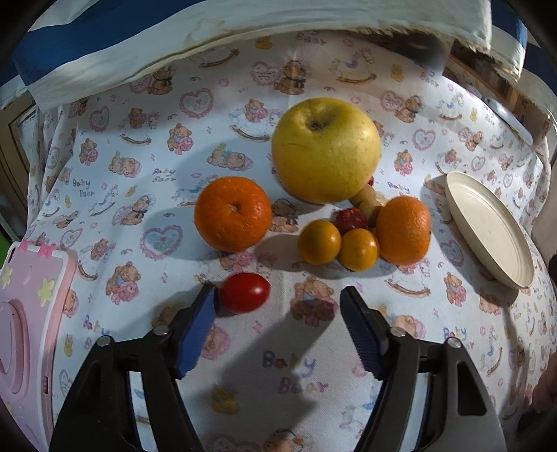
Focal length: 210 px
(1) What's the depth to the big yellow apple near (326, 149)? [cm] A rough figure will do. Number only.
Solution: 13
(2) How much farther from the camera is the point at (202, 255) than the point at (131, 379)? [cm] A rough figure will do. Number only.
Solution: 6
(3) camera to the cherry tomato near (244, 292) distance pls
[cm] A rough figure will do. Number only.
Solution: 11
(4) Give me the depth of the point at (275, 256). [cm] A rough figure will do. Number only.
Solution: 15
